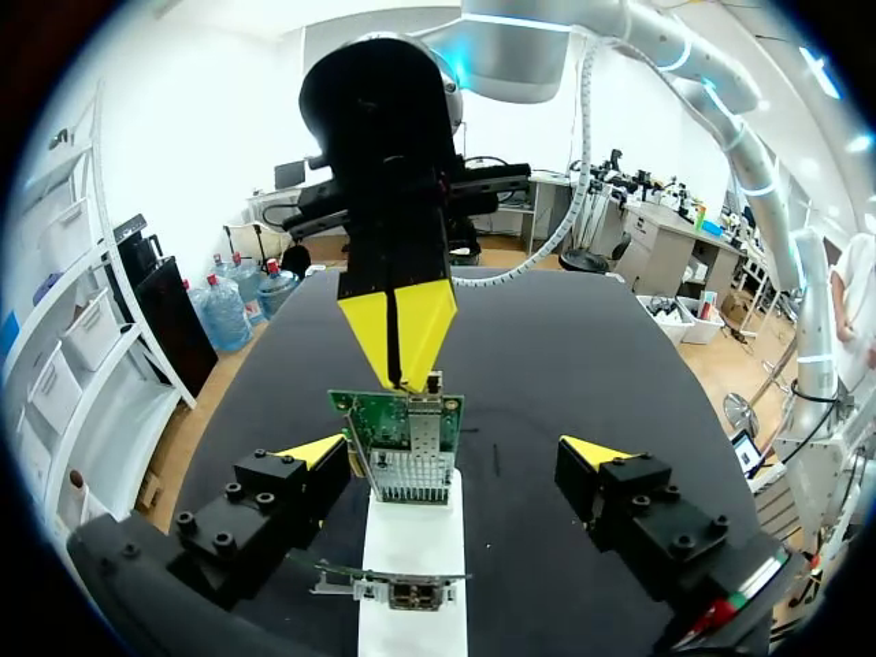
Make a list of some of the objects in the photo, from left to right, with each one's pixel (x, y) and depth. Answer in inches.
blue water jug: [225, 310], 50.4 in
blue water jug: [248, 277], 57.3 in
blue water jug: [273, 292], 51.0 in
black computer monitor: [292, 174], 77.7 in
gray desk: [537, 357], 14.6 in
gray desk: [549, 195], 93.3 in
black office chair: [581, 260], 60.3 in
gray desk: [663, 244], 55.1 in
white storage bin: [675, 331], 57.6 in

